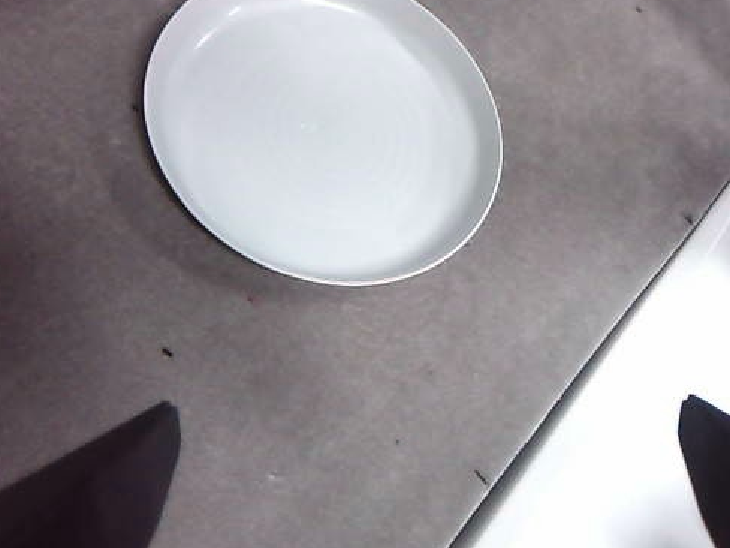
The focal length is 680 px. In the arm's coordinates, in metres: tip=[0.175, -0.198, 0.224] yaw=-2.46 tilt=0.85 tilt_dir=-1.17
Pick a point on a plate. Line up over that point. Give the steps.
Plate: at (322, 119)
Spot straight below the gripper: (294, 515)
Gap right in the image ≈ -0.006 m, ignoring height (the point only appears right of the landing spot because of the viewpoint)
Gap up in the image ≈ 0.198 m
Image right, in the arm's axes = (cos(yaw), sin(yaw)) = (cos(-2.46), sin(-2.46)) = (-0.777, -0.630)
Image up, in the arm's axes = (-sin(yaw), cos(yaw)) = (0.630, -0.777)
Move = gap right · image right + gap up · image up = -0.006 · (-0.777, -0.630) + 0.198 · (0.630, -0.777) = (0.129, -0.150) m
New position = tip + move = (0.175, -0.198) + (0.129, -0.150) = (0.304, -0.348) m
Length of the move = √(0.129² + (-0.150)²) = 0.198 m
Lined up before moving (within 0.02 m)? 0.198 ≥ 0.02, so no
